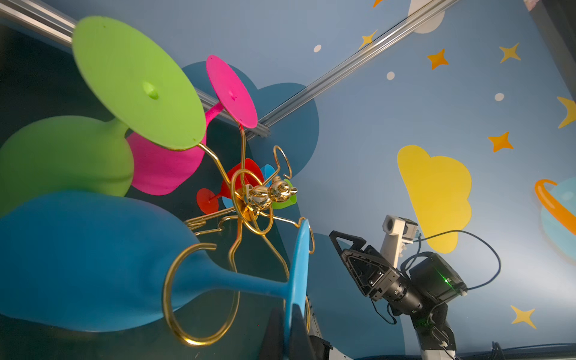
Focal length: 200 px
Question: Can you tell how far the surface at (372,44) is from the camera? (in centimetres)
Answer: 68.0

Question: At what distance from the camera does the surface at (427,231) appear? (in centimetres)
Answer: 68.5

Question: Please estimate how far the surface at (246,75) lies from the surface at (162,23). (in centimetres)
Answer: 24.6

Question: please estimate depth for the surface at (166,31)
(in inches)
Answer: 16.3

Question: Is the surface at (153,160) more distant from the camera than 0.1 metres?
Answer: yes

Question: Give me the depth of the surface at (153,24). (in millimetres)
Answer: 395

